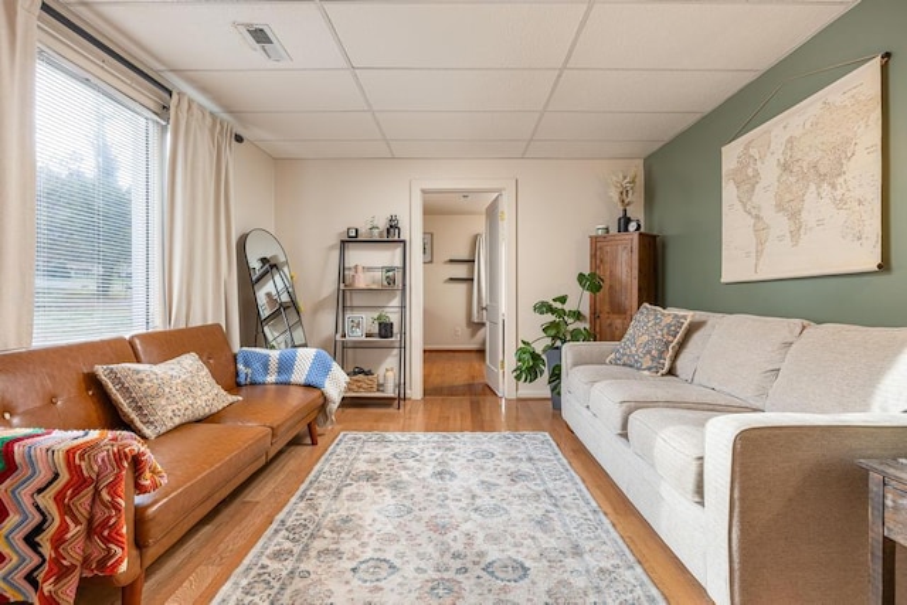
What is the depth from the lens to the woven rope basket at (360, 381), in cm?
432.4
